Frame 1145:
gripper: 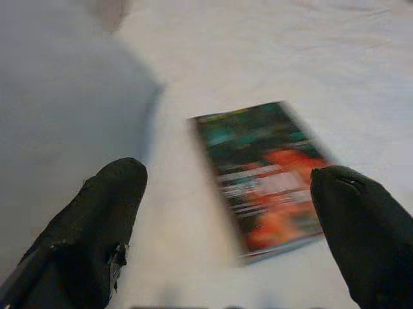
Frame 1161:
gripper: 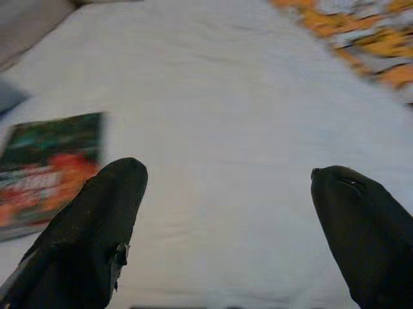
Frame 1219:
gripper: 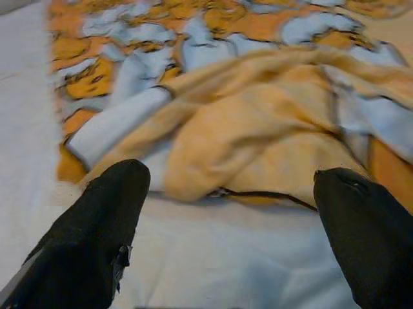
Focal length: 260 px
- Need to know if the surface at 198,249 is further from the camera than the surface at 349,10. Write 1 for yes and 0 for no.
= 0
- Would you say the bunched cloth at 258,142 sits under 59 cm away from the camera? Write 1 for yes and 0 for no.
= 1
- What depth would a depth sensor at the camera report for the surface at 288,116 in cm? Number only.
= 26.4
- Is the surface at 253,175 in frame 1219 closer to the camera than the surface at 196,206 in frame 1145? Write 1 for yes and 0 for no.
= 1
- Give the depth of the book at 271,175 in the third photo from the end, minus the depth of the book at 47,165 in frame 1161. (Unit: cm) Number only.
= -9.3
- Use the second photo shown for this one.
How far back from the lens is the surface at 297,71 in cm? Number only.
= 52.0
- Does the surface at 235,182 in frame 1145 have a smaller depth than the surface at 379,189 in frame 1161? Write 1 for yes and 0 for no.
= 0
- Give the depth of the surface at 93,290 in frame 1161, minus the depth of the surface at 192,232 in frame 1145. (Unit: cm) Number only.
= -21.3
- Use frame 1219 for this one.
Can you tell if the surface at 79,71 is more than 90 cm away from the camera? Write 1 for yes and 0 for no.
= 0
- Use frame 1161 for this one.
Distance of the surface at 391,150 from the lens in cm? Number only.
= 35.2
